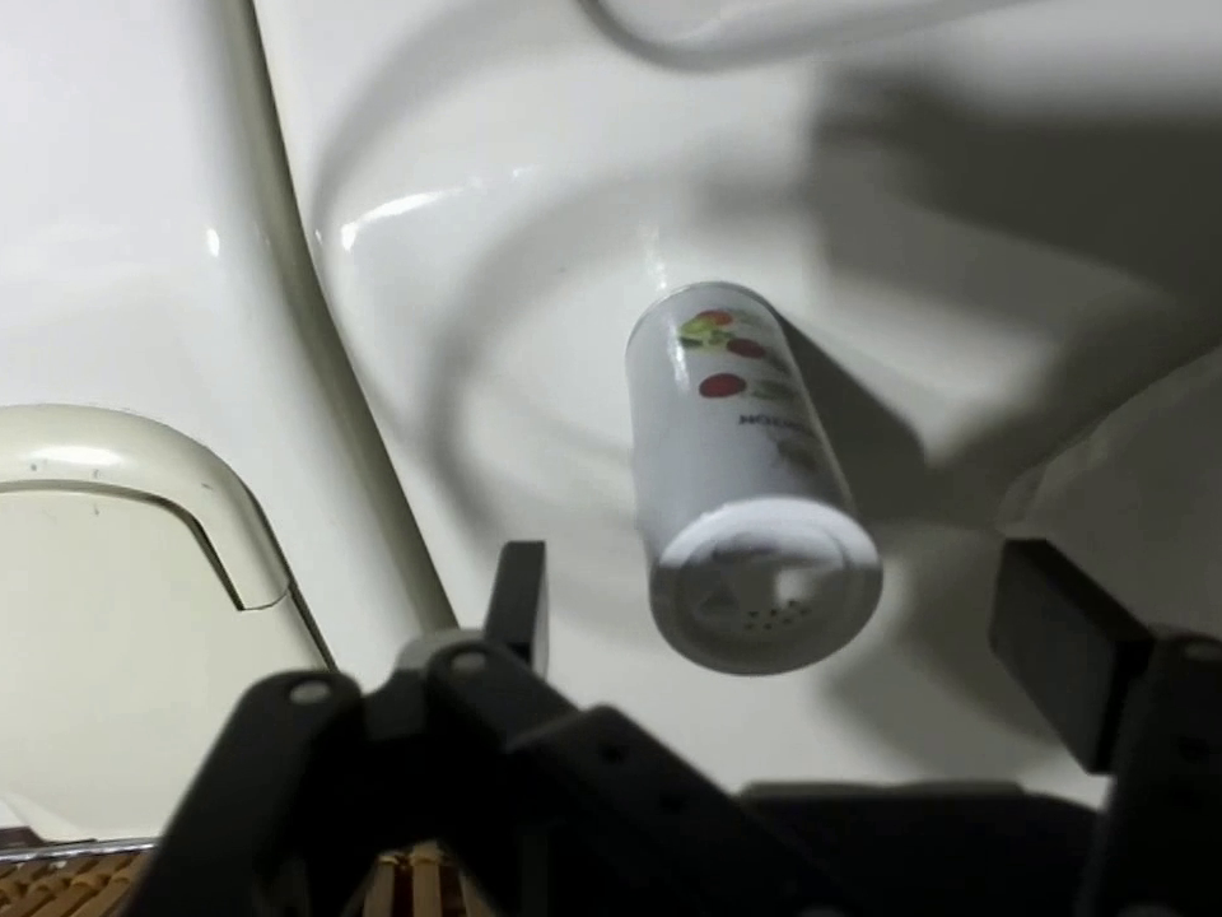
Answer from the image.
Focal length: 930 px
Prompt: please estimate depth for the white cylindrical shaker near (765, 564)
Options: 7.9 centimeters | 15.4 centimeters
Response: 15.4 centimeters

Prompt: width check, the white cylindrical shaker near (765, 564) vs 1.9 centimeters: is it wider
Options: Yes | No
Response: Yes

